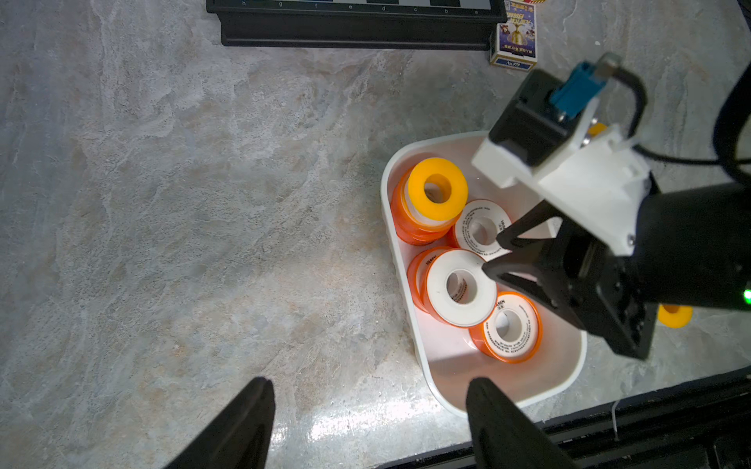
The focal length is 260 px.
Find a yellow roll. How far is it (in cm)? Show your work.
Location: (436, 171)
Opposite edges: (409, 177), (465, 202)
Size in the image = √((465 − 409)² + (202 − 177)²) = 61 px
Real size ≈ 5.8 cm
Distance = focal length × real size / size in the image = 260 × 5.8 / 61 = 24.7 cm
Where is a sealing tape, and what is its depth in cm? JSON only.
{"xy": [507, 337], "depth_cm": 28.6}
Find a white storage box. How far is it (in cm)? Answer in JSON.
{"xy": [452, 362], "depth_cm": 28.8}
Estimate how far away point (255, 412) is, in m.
0.080
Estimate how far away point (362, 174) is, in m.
0.317
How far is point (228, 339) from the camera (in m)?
0.270
